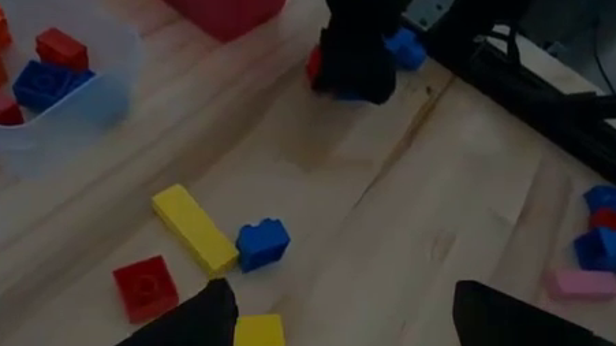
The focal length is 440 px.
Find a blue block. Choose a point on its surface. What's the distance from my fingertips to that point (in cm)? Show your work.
Where the fingertips would meet: pixel (351, 302), depth ≈ 11.0 cm
Blue block: pixel (262, 240), depth ≈ 30.7 cm
Ahead = object depth - fingertip depth = 30.7 - 11.0 = 19.7 cm
Right of the fingertips ≈ -4.3 cm
Down from the fingertips ≈ -0.9 cm
Straight-line distance = sqrt(ahead^2 + right^2 + down^2) = sqrt(19.7^2 + (-4.3)^2 + (-0.9)^2) = 20.2 cm
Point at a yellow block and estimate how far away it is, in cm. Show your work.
Location: (187, 220)
Edge pixels: (162, 192), (228, 268)
Size in pixels = sqrt((228 - 162)^2 + (268 - 192)^2) = 101 px
Real size ≈ 7.6 cm
Distance from the camera = focal length * real size / size in pixels = 440 * 7.6 / 101 = 33.1 cm
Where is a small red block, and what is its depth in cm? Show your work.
Location: (145, 282)
Edge pixels: (124, 297), (171, 280)
Size in pixels = sqrt((171 - 124)^2 + (297 - 280)^2) = 50 px
Real size ≈ 3.0 cm
Distance from the camera = focal length * real size / size in pixels = 440 * 3.0 / 50 = 26.4 cm
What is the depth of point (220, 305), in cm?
8.9
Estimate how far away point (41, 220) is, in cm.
30.0
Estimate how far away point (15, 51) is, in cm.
36.1
